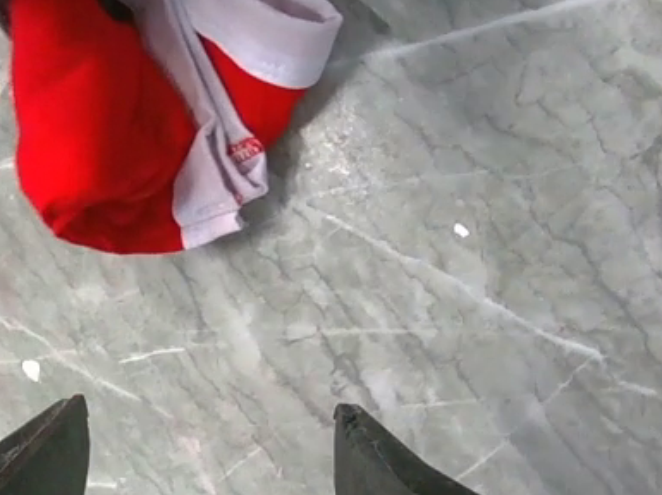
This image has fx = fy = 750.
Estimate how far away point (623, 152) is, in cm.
17.2
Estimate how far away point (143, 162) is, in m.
0.202
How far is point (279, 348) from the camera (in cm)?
23.5
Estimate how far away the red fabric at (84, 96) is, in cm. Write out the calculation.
Real size ≈ 4.4 cm
Opposite edges: (14, 98), (178, 94)
Size in pixels = √((178 - 14)² + (98 - 94)²) = 164 px
Distance = focal length · real size / size in pixels = 750 · 4.4 / 164 = 20.1 cm
